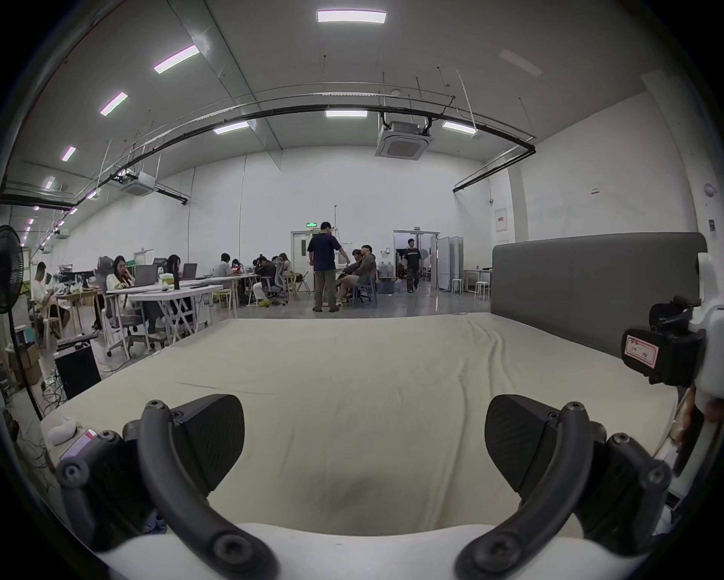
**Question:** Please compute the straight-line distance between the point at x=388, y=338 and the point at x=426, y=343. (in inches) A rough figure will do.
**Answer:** 7

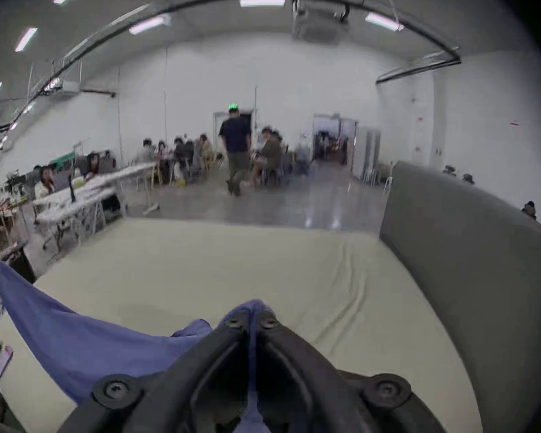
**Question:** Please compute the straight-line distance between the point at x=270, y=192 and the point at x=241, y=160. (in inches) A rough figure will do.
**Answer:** 40

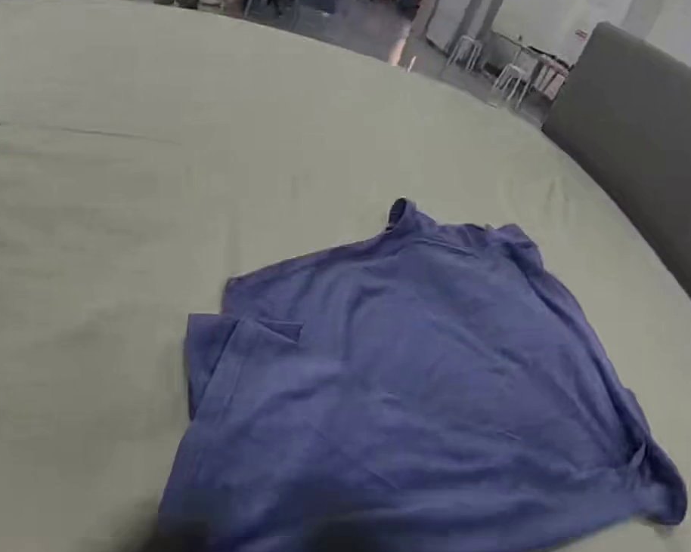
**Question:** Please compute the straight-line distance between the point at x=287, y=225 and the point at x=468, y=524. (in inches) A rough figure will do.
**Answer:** 13

